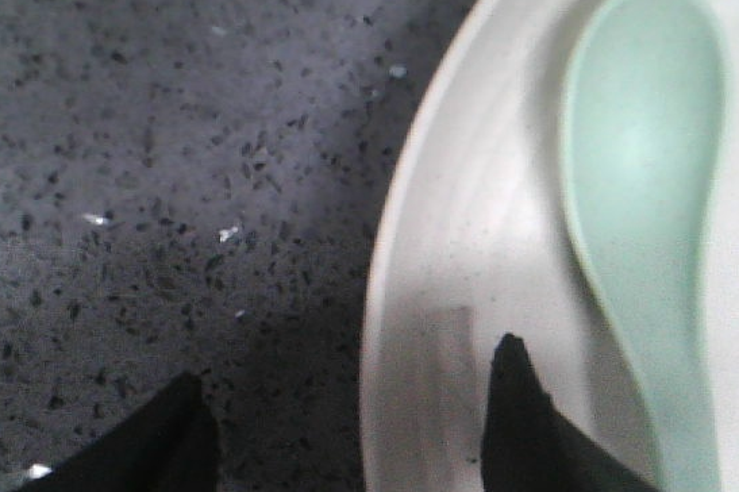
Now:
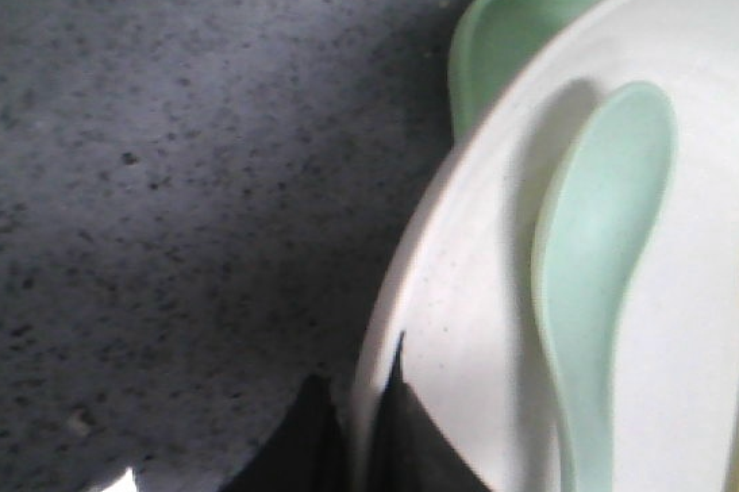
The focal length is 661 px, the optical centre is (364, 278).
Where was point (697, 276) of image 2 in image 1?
out of view
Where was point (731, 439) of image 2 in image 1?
out of view
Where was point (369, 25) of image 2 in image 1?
out of view
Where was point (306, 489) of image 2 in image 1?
on the gripper
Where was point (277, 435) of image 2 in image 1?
on the gripper
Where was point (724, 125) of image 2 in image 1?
out of view
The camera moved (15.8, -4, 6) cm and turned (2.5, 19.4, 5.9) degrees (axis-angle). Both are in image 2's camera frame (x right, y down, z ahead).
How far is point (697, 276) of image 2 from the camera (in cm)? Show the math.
Same point in image 1: out of view, so can't triangulate
Estimated depth ≈ 19.6 cm
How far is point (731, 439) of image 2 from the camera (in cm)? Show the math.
Same point in image 1: out of view, so can't triangulate
Estimated depth ≈ 20.9 cm
